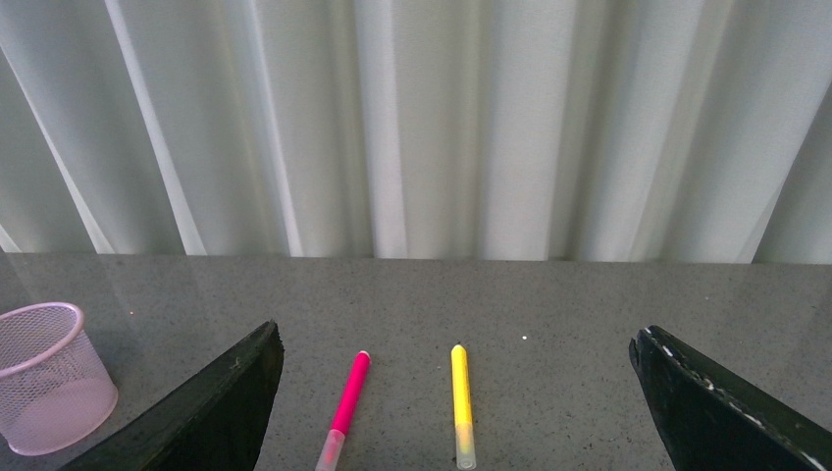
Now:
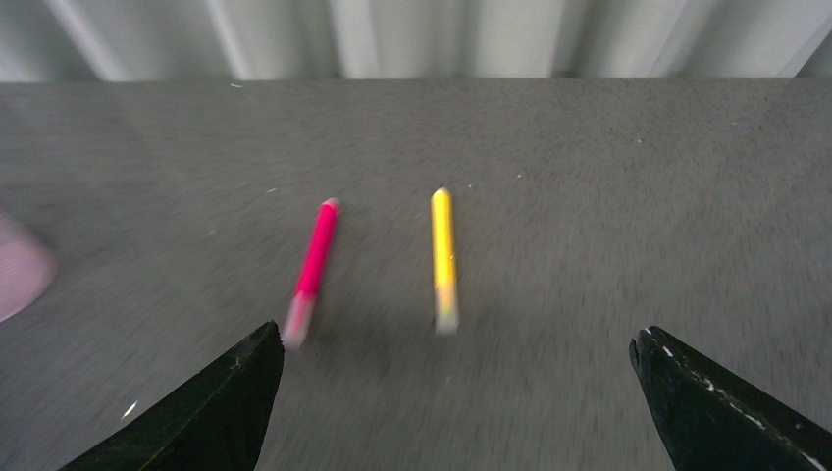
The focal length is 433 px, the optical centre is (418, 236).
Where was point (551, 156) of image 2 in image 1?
[553, 321]
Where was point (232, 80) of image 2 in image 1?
[287, 257]
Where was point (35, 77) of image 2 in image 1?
[132, 249]
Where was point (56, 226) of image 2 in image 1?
[126, 365]
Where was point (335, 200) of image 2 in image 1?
[367, 352]
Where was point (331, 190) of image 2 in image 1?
[364, 344]
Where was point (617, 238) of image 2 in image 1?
[616, 390]
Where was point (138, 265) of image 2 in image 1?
hidden
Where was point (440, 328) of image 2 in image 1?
[460, 463]
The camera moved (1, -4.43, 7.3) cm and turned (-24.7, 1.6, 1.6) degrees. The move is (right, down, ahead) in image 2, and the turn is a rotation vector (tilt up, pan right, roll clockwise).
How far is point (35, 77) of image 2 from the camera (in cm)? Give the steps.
Same point in image 1: (132, 249)
Lens distortion: too large to triangulate
Depth by eye ≈ 53.4 cm
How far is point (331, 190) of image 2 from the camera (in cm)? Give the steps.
Same point in image 1: (364, 344)
Lens distortion: small
Without the rotation = (364, 344) rotated by (24.7, -1.6, -1.6) degrees = (353, 156)
Parallax in y = 156 - 190 = -34 px
Pixels from centre = 156 - 236 = -80 px
Depth = (focal length · move down - pixels from centre · move ahead) / parallax = (433 · (-4.43) - (-80) · 7.3) / (-34) = (-1918.19 - (-584)) / (-34) = -1334.19 / (-34) = 39.2 cm
